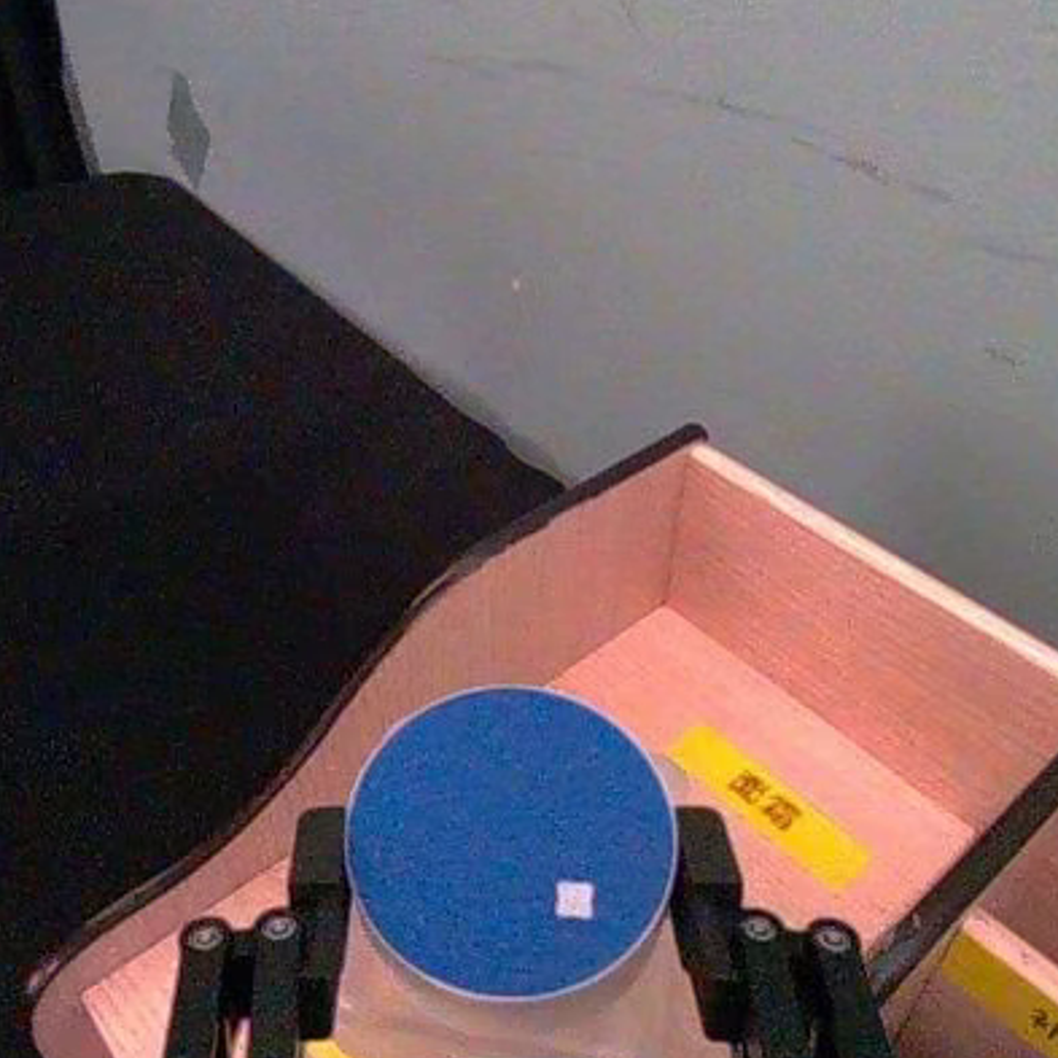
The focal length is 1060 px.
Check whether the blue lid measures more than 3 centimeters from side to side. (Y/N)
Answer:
Y
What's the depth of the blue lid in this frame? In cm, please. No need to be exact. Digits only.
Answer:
15
